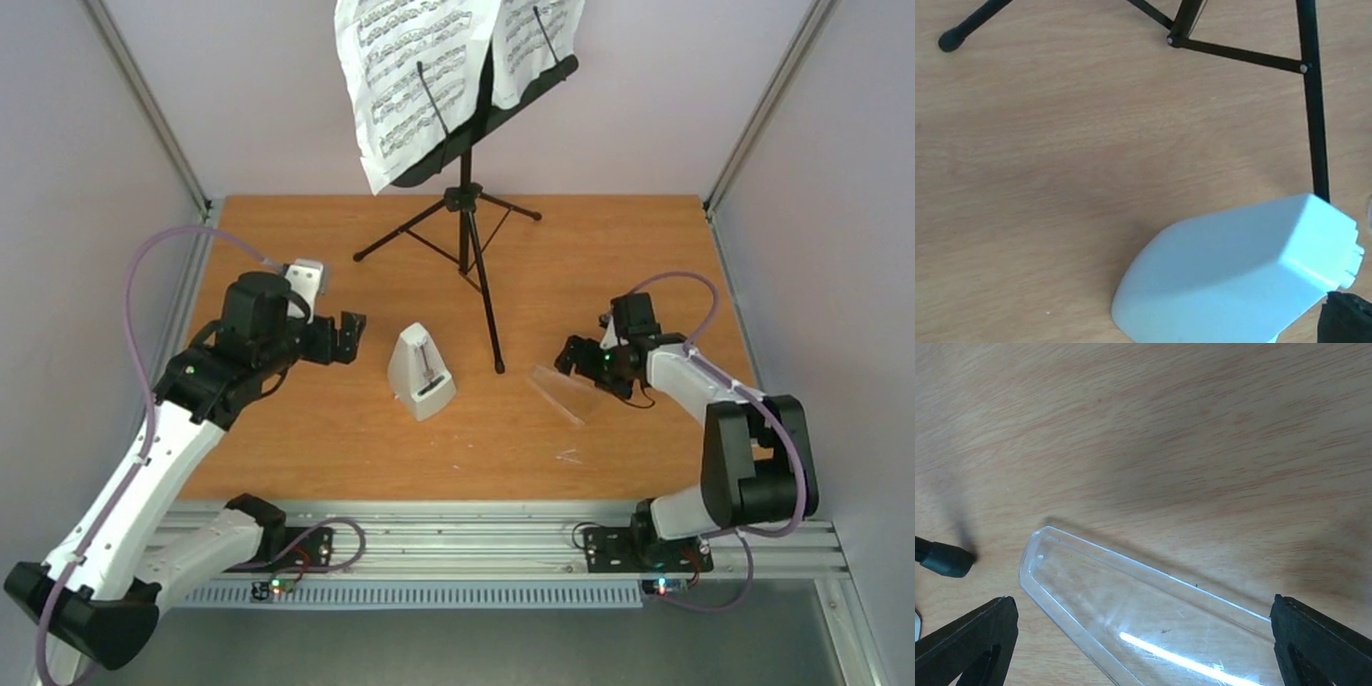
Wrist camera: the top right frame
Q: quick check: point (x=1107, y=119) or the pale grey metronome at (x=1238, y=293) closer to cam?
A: The pale grey metronome at (x=1238, y=293)
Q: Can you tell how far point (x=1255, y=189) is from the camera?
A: Roughly 430 mm
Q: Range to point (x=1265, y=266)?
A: Roughly 198 mm
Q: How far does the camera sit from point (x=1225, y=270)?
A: Roughly 222 mm
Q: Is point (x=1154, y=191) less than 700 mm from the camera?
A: Yes
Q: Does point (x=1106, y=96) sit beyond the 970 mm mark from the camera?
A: No
